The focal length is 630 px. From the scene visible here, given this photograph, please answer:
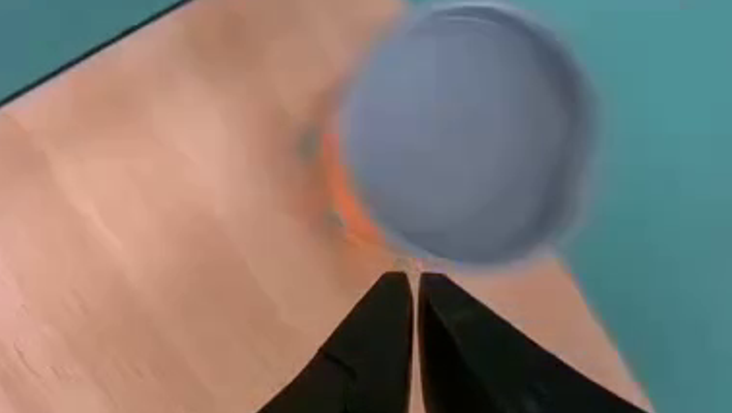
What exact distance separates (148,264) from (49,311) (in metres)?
0.028

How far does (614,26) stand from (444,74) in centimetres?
15.6

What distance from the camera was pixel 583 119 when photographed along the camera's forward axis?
155mm

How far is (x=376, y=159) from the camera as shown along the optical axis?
0.143 m

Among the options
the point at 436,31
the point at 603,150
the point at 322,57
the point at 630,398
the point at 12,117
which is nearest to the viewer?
the point at 436,31

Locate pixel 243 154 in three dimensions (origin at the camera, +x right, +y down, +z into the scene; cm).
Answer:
(-3.6, -1.5, 18.6)

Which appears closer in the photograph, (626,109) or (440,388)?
(440,388)

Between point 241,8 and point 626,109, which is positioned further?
point 626,109

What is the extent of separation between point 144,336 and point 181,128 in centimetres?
5.9

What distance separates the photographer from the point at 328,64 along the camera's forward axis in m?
0.193

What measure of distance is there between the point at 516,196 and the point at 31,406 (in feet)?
0.454

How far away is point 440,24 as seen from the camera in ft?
0.484

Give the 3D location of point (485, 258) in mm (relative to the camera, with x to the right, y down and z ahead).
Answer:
(27, 12, 146)

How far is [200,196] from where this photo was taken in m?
0.183

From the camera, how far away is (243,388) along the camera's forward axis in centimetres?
18.4

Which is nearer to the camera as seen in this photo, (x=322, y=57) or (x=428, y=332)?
(x=428, y=332)

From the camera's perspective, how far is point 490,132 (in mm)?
154

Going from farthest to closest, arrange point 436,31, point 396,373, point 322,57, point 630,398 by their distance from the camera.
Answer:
point 630,398
point 322,57
point 436,31
point 396,373

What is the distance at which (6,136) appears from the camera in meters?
0.170

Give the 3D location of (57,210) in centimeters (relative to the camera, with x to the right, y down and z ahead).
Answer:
(-8.4, 0.1, 17.3)

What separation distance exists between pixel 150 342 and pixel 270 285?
3.7 cm

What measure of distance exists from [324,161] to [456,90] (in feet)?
0.180

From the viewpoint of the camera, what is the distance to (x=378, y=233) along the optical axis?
14.5 cm
